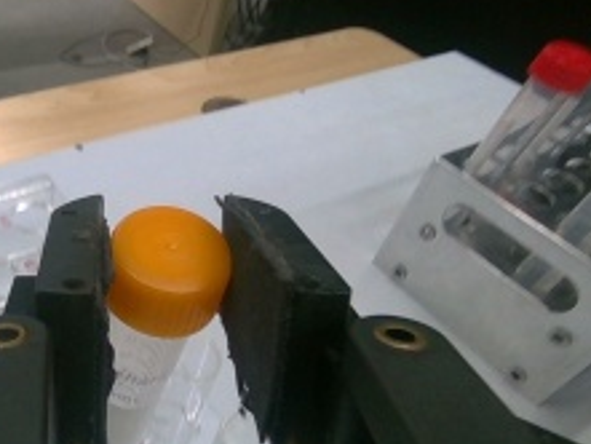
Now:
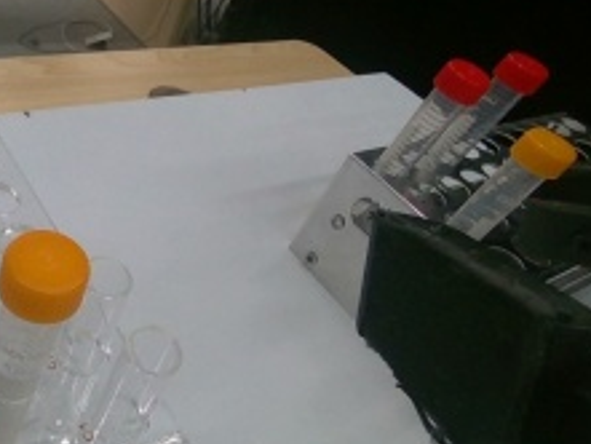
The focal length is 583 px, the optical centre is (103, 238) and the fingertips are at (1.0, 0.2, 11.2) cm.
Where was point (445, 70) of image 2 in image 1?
[542, 57]
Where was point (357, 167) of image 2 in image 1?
[444, 171]
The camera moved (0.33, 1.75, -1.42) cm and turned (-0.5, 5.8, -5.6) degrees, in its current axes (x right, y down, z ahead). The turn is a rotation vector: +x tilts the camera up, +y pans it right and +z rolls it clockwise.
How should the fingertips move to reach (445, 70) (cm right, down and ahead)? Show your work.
Same point in image 1: (542, 57)
Lens distortion: small
Corrected for the turn = (542, 57) rotated by (0.5, -5.8, 5.6) degrees = (471, 102)
Disparity in y = 102 − 70 = 32 px
Pixels from centre = 102 − 238 = -136 px
Depth = (focal length × move down − pixels from centre × move ahead) ÷ disparity = (583 × 1.75 − (-136) × (-1.42)) ÷ 32 = (1020.25 − 193.12) ÷ 32 = 827.13 ÷ 32 = 25.8 cm
Right of the camera ≈ 15.3 cm
Down from the camera ≈ -7.5 cm
From the fingertips = (right, down, depth) − fingertips = (15.3, -7.5, 25.8) − (1.0, 0.2, 11.2) = (14.3, -7.7, 14.6) cm
Would closing now pinch that exact spot? no
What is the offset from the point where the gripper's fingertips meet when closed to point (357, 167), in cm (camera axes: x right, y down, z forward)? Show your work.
Same point in image 1: (444, 171)
Lens distortion: small
Corrected for the turn = (444, 171) rotated by (0.5, -5.8, 5.6) degrees = (374, 199)
Disparity in y = 199 − 167 = 32 px
Pixels from centre = 199 − 238 = -39 px
Depth = (focal length × move down − pixels from centre × move ahead) ÷ disparity = (583 × 1.75 − (-39) × (-1.42)) ÷ 32 = (1020.25 − 55.38) ÷ 32 = 964.87 ÷ 32 = 30.2 cm
Right of the camera = (x − centre x) × depth ÷ focal length = (357 − 103) × 30.2 ÷ 583 = 13.2 cm
Down from the camera = (y − centre y) × depth ÷ focal length = (167 − 238) × 30.2 ÷ 583 = -3.7 cm
From the fingertips = (right, down, depth) − fingertips = (13.2, -3.7, 30.2) − (1.0, 0.2, 11.2) = (12.2, -3.9, 19.0) cm
Would closing now pinch that exact spot? no
